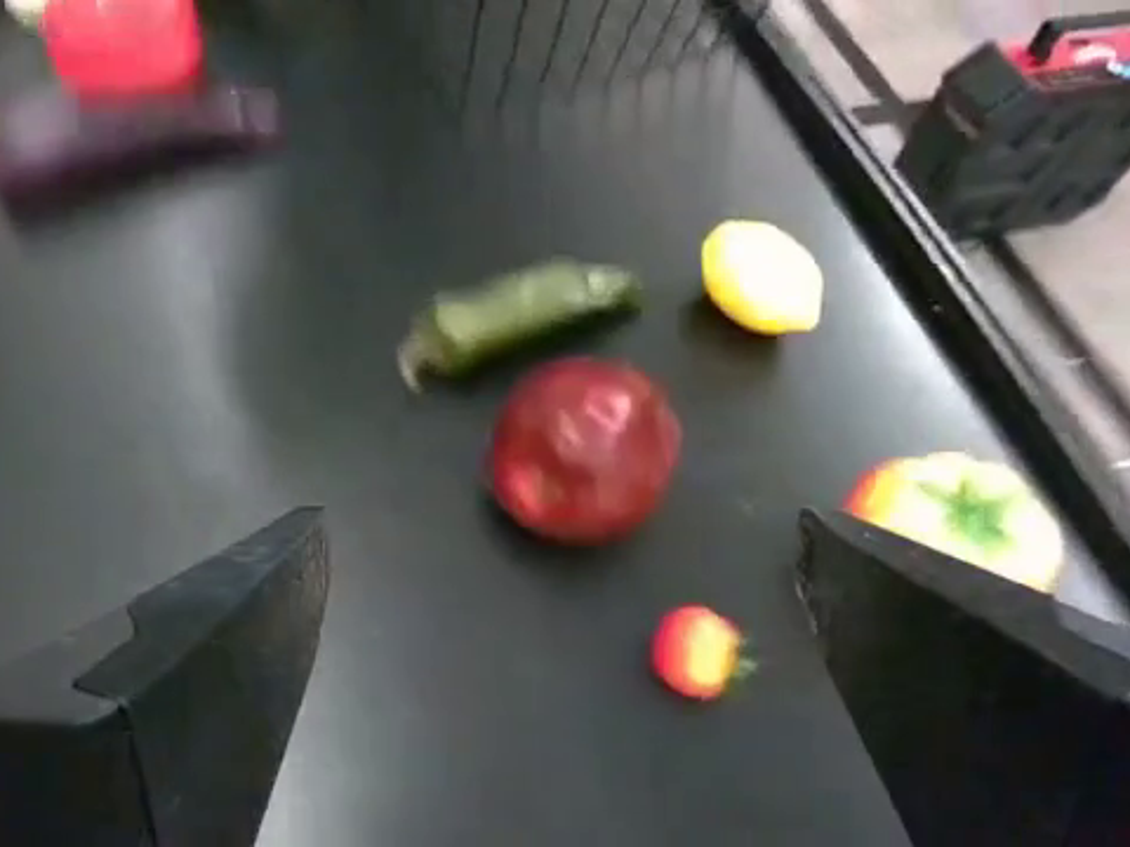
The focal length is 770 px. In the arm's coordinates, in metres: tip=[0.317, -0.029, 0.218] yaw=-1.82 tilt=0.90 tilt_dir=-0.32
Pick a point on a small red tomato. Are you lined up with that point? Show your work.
Small red tomato: pixel (698, 643)
Where the gripper would land if it went straight down: (492, 759)
Error right in the picture ~ 0.080 m
Error up in the picture ~ 0.040 m
Picture right, in the arm's axes = (cos(yaw), sin(yaw)) = (cos(-1.82), sin(-1.82)) = (-0.247, -0.969)
Picture up, in the arm's axes = (-sin(yaw), cos(yaw)) = (0.969, -0.247)
Move = error right * picture right + error up * picture up = 0.080 * (-0.247, -0.969) + 0.040 * (0.969, -0.247) = (0.019, -0.087) m
Target = tip + move = (0.317, -0.029) + (0.019, -0.087) = (0.336, -0.116) m
Distance to move = sqrt(0.019**2 + (-0.087)**2) = 0.089 m
Lined up (within 0.02 m)? 0.089 >= 0.02, so no
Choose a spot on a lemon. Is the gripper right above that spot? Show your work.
Lemon: pixel (761, 271)
Where the gripper would land if it went straight down: (492, 759)
Error right in the picture ~ 0.132 m
Error up in the picture ~ 0.224 m
Picture right, in the arm's axes = (cos(yaw), sin(yaw)) = (cos(-1.82), sin(-1.82)) = (-0.247, -0.969)
Picture up, in the arm's axes = (-sin(yaw), cos(yaw)) = (0.969, -0.247)
Move = error right * picture right + error up * picture up = 0.132 * (-0.247, -0.969) + 0.224 * (0.969, -0.247) = (0.184, -0.183) m
Target = tip + move = (0.317, -0.029) + (0.184, -0.183) = (0.501, -0.212) m
Distance to move = sqrt(0.184**2 + (-0.183)**2) = 0.260 m
Lined up (within 0.02 m)? 0.260 >= 0.02, so no
